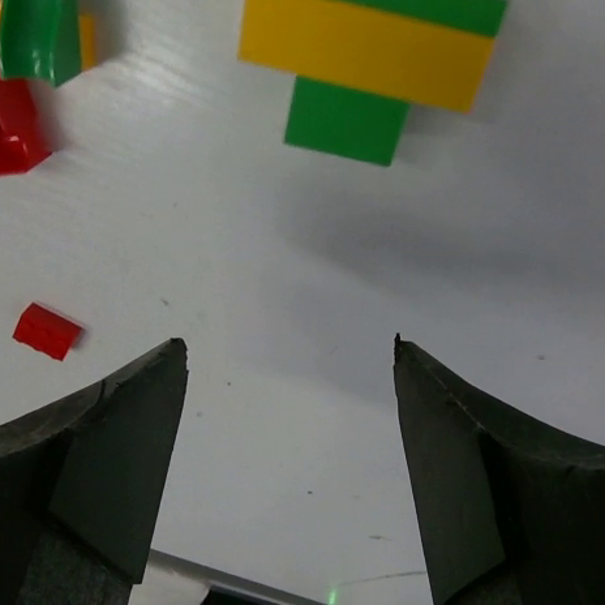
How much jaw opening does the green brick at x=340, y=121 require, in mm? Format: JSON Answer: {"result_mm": 18}
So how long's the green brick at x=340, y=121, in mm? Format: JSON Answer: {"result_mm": 31}
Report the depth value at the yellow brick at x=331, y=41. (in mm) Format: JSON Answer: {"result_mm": 130}
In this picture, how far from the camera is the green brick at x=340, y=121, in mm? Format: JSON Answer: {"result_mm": 142}
